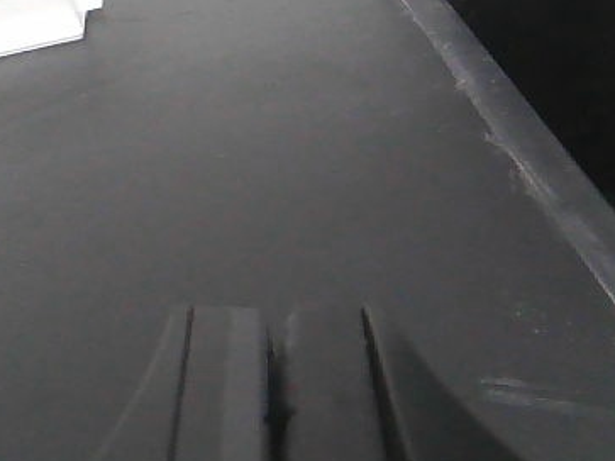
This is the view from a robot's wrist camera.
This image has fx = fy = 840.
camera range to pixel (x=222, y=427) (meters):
0.09
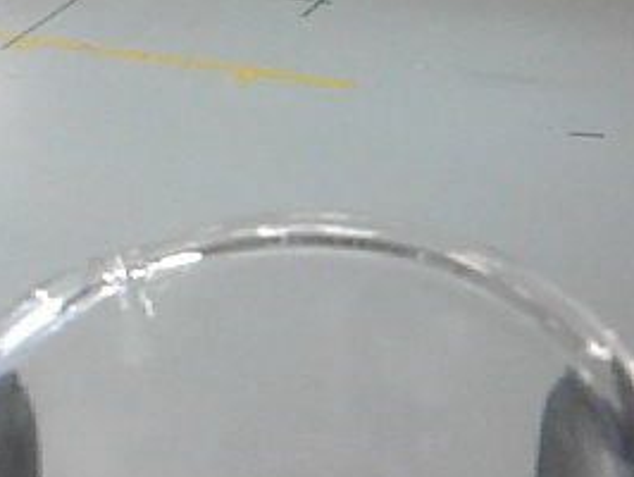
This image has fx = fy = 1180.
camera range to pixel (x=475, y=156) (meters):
2.32
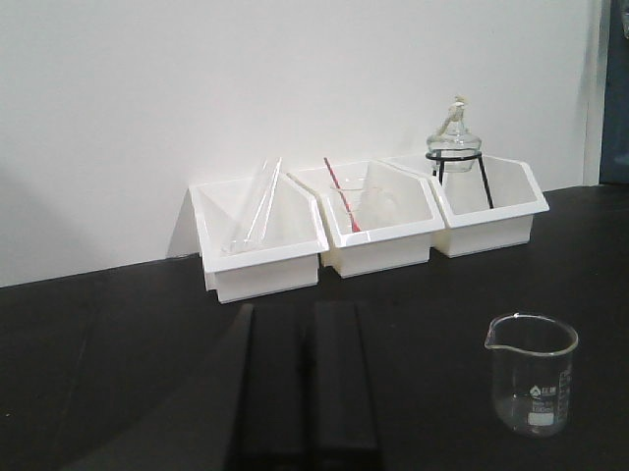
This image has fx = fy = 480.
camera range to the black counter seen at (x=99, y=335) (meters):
0.56
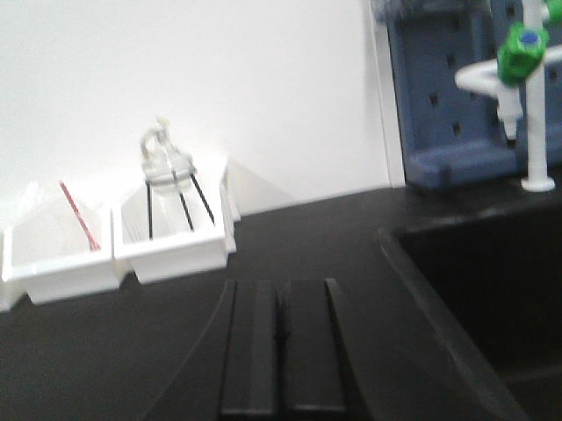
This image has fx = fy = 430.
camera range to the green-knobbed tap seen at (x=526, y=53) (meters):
0.48
